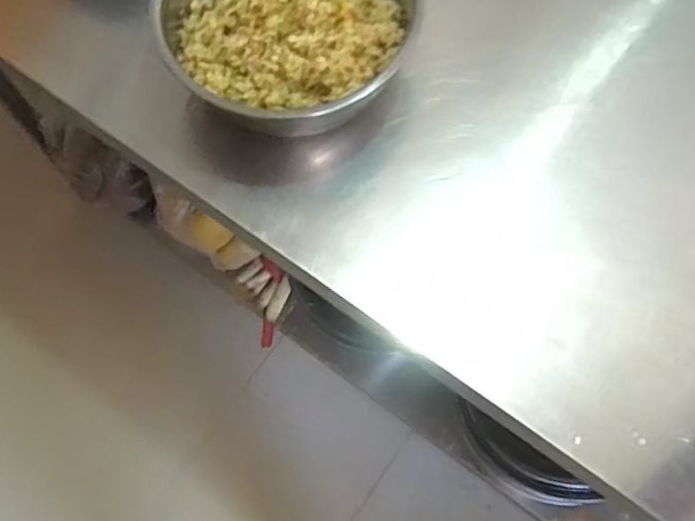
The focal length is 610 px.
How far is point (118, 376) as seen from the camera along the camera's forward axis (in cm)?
147.4

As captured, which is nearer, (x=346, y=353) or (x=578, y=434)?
(x=578, y=434)

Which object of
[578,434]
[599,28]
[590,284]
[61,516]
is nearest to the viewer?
[578,434]

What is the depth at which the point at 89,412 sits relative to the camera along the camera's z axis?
1472 millimetres

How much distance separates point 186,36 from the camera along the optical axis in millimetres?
688

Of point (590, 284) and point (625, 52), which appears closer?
point (590, 284)

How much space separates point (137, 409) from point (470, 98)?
1024 millimetres

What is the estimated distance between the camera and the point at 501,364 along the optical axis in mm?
642

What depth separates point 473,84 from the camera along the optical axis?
109.6 centimetres

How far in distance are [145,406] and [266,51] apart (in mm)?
1054

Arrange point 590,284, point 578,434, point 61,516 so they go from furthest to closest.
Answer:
point 61,516
point 590,284
point 578,434

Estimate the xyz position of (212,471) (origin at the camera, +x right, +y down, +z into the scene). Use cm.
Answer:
(-30.9, 48.4, 137.3)

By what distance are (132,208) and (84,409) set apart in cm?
53.7

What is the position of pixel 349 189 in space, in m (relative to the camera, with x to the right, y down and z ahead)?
(0.001, -0.079, 0.697)

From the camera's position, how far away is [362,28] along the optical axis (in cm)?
66.6

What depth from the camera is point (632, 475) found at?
1.891 feet

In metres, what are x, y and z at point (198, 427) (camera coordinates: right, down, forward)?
(-0.349, 0.393, 1.407)

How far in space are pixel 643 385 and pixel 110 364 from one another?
1.248m

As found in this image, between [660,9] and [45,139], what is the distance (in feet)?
3.721

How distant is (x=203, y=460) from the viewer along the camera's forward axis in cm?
138.2

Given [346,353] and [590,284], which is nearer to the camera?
[590,284]

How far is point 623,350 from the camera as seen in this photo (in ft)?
2.050

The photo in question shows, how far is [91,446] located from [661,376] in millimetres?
1289
